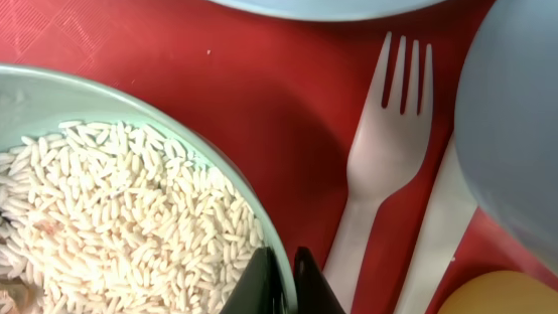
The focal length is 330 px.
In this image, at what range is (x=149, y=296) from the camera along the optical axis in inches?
3.93

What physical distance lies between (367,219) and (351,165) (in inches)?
0.90

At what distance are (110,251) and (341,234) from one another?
0.251 feet

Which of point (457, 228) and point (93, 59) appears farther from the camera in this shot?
point (457, 228)

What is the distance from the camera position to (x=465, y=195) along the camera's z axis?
0.416 feet

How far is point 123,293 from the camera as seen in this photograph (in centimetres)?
9.9

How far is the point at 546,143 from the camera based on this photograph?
0.065 m

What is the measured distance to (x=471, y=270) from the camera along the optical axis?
14.1 centimetres

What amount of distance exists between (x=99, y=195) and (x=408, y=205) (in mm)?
105

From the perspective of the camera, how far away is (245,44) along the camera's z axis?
96mm

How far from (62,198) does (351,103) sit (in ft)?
0.299

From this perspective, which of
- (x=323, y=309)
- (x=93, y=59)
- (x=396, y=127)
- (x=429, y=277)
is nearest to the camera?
(x=323, y=309)

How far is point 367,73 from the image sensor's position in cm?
10.4

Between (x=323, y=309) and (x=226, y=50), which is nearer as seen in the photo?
(x=323, y=309)

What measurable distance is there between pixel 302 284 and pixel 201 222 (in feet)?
0.135

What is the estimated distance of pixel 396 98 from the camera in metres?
0.108

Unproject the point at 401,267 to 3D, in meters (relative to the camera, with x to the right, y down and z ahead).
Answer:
(0.050, 0.045, 0.133)

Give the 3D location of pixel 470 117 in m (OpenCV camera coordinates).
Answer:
(0.057, -0.012, 0.094)

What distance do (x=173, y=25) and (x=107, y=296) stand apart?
8.1 centimetres

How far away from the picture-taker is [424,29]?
0.102 m

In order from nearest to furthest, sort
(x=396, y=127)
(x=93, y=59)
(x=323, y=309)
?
(x=323, y=309) → (x=93, y=59) → (x=396, y=127)

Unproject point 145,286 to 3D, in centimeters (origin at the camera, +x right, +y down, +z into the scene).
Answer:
(-4.0, 3.9, 9.9)

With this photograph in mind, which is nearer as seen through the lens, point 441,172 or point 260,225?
point 260,225
